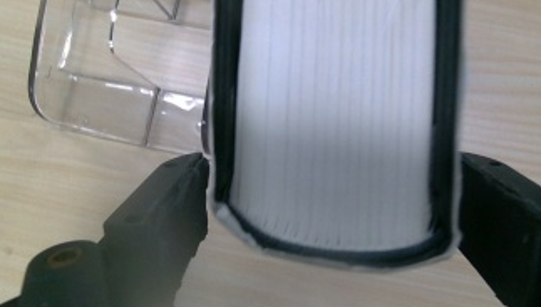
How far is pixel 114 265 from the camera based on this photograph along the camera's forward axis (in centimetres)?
7.1

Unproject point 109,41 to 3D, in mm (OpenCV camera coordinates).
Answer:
(-128, -90, 298)

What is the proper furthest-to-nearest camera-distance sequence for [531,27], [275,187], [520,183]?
[531,27] → [275,187] → [520,183]

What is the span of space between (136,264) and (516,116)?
28.2cm

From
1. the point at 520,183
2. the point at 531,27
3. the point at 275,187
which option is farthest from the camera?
the point at 531,27

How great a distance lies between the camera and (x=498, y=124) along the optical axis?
0.258 metres

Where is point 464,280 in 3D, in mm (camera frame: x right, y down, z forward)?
(142, 93, 255)

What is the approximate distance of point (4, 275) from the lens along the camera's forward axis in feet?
0.973

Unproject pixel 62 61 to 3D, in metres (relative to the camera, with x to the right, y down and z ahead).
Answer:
(-0.166, -0.074, 0.302)

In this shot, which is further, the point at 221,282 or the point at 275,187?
the point at 221,282

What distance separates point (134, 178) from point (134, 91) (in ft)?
0.224

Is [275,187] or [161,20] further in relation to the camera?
[161,20]

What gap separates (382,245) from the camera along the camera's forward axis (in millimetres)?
86

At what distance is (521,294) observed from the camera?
70mm

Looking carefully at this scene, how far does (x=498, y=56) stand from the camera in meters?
0.261

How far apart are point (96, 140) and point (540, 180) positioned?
1.105 feet

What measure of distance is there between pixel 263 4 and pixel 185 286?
9.53 inches

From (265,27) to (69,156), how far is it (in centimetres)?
26.3

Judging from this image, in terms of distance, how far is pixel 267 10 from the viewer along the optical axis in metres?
0.087

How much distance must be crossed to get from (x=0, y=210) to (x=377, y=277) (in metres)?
0.297

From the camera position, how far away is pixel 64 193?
29.5cm

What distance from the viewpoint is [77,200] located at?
0.961ft

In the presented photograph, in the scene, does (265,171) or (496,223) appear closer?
(496,223)
